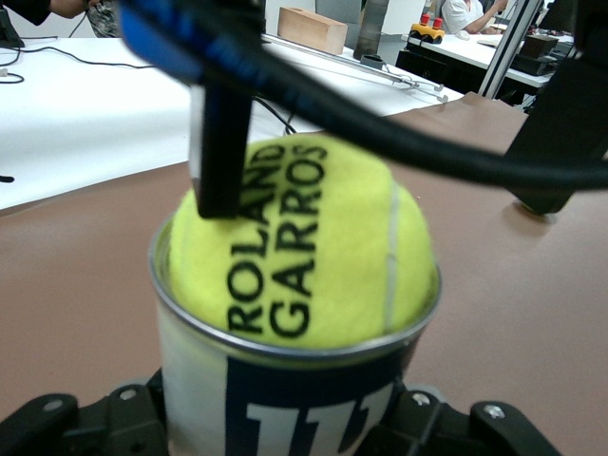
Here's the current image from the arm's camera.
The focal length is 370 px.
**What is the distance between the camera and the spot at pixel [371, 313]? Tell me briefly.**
Along the camera's viewing axis, the spot at pixel [371, 313] is 7.2 centimeters out.

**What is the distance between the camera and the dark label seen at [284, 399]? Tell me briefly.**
Along the camera's viewing axis, the dark label seen at [284, 399] is 7.4 centimeters out.

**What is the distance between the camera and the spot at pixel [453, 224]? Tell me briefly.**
Along the camera's viewing axis, the spot at pixel [453, 224] is 50.0 centimeters out.

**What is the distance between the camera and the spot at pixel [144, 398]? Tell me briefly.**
Along the camera's viewing axis, the spot at pixel [144, 398] is 9.2 centimeters out.

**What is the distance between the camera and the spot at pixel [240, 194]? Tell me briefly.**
Along the camera's viewing axis, the spot at pixel [240, 194] is 7.2 centimeters out.

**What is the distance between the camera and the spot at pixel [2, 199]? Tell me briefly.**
Along the camera's viewing axis, the spot at pixel [2, 199] is 40.3 centimeters out.

